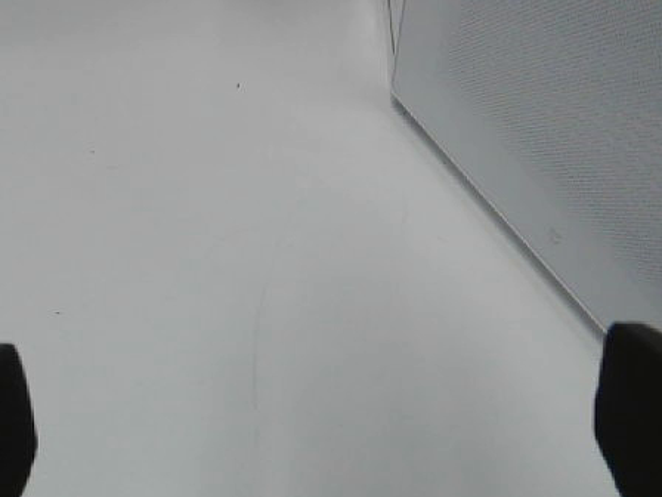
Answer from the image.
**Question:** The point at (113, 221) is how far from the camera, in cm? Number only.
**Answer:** 46.9

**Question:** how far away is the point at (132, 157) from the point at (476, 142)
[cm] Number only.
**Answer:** 23.5

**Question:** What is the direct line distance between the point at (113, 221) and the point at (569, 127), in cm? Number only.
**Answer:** 28.2

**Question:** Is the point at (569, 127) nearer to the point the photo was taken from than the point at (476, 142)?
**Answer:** yes

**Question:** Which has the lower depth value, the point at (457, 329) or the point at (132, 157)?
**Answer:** point at (457, 329)

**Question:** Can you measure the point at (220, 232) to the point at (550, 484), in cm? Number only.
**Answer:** 24.2

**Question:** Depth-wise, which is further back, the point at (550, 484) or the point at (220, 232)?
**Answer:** point at (220, 232)

